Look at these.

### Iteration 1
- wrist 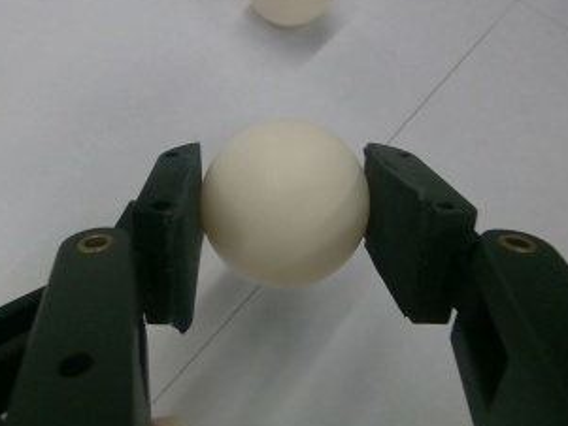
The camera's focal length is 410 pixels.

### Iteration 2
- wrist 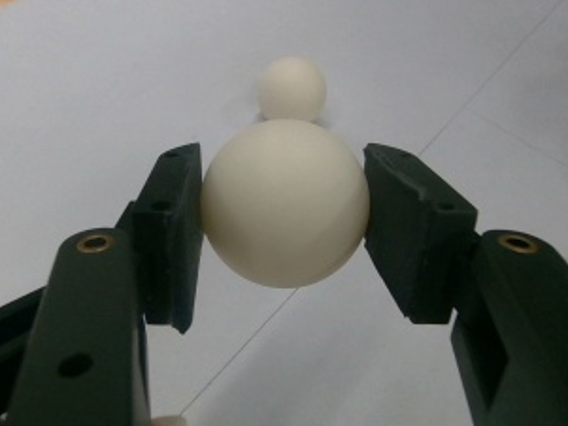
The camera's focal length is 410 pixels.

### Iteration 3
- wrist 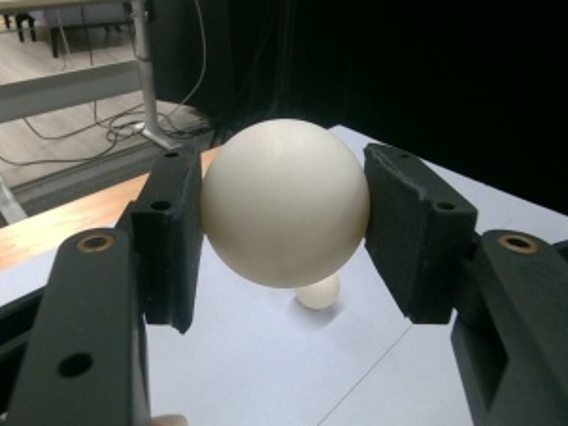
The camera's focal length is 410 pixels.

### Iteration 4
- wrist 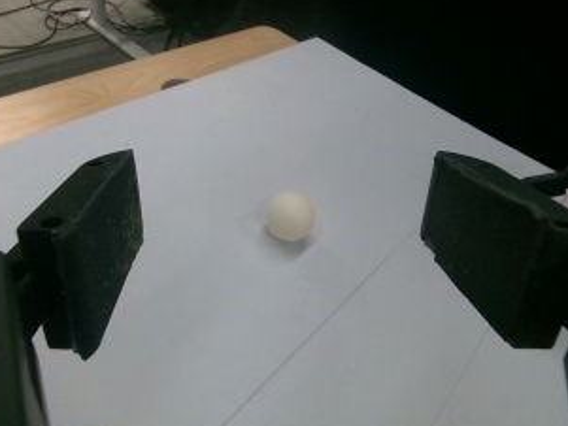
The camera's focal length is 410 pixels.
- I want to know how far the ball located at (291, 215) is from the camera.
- 0.319 m.
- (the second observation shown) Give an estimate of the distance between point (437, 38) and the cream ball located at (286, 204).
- 0.277 m.
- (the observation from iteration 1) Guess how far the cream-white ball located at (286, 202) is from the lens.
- 0.094 m.
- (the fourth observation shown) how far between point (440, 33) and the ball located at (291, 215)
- 1.090 m.
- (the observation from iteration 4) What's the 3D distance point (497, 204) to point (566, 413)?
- 0.291 m.
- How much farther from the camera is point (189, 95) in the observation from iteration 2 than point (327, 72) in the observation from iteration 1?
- 0.079 m.
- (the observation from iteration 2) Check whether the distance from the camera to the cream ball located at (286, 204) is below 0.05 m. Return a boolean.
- False
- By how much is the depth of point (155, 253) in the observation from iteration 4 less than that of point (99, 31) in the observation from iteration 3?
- 3.489 m.
